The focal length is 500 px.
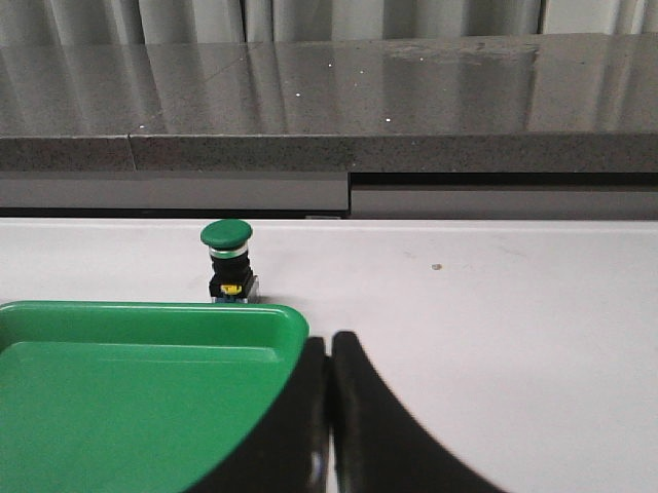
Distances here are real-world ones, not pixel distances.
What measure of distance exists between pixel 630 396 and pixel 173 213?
1.516 feet

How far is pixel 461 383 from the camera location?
1.118ft

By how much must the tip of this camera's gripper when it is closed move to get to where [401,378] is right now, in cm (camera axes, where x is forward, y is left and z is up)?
(23.0, -4.9, -6.6)

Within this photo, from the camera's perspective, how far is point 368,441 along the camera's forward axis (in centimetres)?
7.2

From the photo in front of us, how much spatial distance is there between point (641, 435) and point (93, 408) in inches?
13.31

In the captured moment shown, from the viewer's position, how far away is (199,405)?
0.331 m

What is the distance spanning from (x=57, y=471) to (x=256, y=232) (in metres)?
0.292

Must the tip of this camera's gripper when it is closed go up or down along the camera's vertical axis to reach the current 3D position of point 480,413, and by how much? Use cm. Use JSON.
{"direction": "down", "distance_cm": 8.0}

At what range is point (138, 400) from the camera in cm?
33.7

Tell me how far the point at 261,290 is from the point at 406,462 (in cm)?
38.5

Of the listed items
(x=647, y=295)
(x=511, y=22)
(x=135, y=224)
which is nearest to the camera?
(x=647, y=295)

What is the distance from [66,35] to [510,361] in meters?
1.032

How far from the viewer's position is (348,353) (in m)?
0.101

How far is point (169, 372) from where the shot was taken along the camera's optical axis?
0.359 m

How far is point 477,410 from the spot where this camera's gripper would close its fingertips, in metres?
0.238

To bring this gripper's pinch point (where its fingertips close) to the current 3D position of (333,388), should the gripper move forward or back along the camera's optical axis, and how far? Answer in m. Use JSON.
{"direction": "back", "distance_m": 0.028}

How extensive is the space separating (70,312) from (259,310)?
145 mm

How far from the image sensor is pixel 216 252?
374mm

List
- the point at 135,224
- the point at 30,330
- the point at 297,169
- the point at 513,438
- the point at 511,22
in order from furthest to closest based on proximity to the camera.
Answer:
the point at 511,22 → the point at 135,224 → the point at 297,169 → the point at 30,330 → the point at 513,438

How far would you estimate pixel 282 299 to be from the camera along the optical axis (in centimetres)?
43.1

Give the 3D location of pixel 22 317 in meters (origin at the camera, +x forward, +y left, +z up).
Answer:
(0.389, 0.231, -0.063)

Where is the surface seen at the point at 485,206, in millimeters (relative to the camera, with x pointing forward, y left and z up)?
(541, -170, 29)

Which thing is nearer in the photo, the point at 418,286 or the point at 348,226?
the point at 418,286

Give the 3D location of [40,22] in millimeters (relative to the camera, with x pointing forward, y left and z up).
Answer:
(1035, 578, 431)

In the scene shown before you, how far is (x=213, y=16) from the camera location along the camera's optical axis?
3.216ft

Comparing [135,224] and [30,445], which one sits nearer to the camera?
[30,445]
